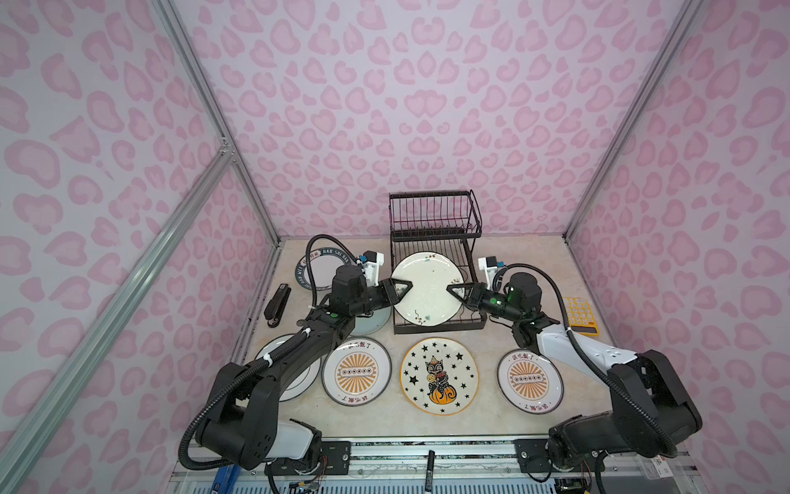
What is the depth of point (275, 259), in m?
1.20
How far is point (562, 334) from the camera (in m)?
0.60
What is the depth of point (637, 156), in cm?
90.9
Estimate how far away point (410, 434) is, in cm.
78.9
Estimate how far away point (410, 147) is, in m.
0.99
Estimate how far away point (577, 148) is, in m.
0.99
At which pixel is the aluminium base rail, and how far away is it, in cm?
(491, 464), 73.9 cm
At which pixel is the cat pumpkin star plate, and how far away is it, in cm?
(440, 376), 87.2 cm
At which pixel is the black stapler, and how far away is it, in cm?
(273, 312), 96.9 cm
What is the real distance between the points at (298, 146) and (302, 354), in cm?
71.5
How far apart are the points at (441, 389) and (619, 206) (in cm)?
80.8
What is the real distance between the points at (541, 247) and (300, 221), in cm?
95.2
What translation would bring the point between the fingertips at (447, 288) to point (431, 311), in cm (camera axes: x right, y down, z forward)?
-4.6, 5.7, -2.5
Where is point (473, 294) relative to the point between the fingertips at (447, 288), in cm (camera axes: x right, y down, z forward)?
5.7, 1.1, -5.3
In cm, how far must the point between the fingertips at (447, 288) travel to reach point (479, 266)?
10.1
